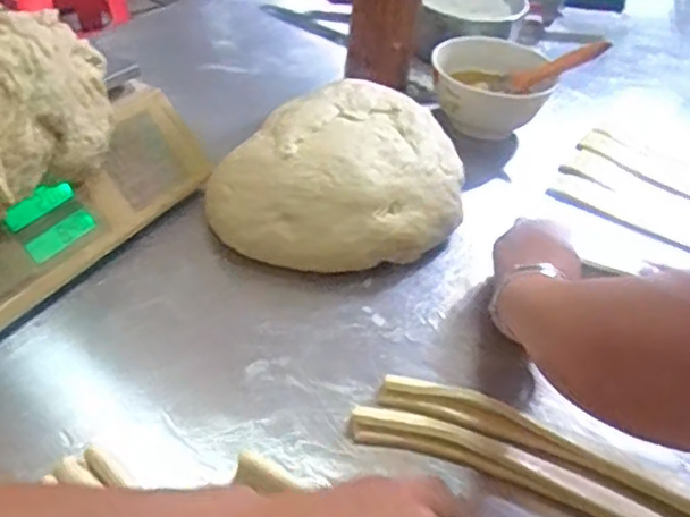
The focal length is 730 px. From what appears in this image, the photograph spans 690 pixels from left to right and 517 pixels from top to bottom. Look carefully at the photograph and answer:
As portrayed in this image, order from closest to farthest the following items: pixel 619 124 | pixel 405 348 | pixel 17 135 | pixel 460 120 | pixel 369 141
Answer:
pixel 17 135 → pixel 405 348 → pixel 369 141 → pixel 460 120 → pixel 619 124

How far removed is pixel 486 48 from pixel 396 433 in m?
0.588

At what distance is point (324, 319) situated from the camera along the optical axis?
0.631m

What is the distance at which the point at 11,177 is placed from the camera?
0.551m

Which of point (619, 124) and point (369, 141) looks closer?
point (369, 141)

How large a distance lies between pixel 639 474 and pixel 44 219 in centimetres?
50.9

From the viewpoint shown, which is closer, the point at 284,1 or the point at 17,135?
the point at 17,135

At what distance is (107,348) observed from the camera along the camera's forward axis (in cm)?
58.1

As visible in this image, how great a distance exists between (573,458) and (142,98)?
1.655 ft

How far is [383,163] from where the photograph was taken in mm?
678

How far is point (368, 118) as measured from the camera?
0.719 m

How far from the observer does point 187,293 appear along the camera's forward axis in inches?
25.12

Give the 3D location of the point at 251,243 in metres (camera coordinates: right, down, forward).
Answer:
(-0.084, -0.014, 0.658)

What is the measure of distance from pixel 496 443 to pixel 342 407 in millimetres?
119

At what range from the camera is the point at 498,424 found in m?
0.550

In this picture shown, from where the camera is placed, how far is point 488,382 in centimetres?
60.6

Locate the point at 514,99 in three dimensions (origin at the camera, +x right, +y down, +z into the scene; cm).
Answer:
(19.8, -18.6, 85.2)

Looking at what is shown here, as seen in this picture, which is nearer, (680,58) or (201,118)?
(201,118)

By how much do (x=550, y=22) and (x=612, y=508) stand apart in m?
0.886

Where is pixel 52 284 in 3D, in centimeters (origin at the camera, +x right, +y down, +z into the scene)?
(-24.2, 2.1, 60.5)

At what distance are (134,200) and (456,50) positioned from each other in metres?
0.473

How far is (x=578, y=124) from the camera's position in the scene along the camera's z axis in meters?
0.939

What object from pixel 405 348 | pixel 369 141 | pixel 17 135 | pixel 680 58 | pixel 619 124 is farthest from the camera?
pixel 680 58
